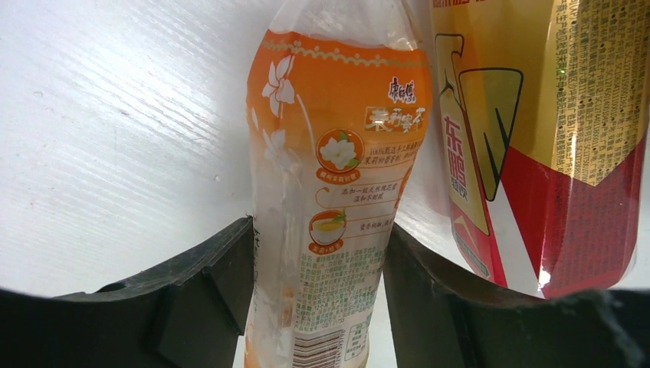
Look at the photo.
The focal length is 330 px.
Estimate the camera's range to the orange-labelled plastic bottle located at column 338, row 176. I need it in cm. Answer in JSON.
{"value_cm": 10.1}

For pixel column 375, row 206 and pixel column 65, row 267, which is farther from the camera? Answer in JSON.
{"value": "pixel column 65, row 267"}

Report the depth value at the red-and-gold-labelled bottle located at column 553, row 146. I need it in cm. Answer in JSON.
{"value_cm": 10.7}

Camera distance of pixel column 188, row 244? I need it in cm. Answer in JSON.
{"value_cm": 17.9}

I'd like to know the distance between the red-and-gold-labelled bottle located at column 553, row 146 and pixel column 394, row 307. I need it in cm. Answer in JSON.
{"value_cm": 7.4}

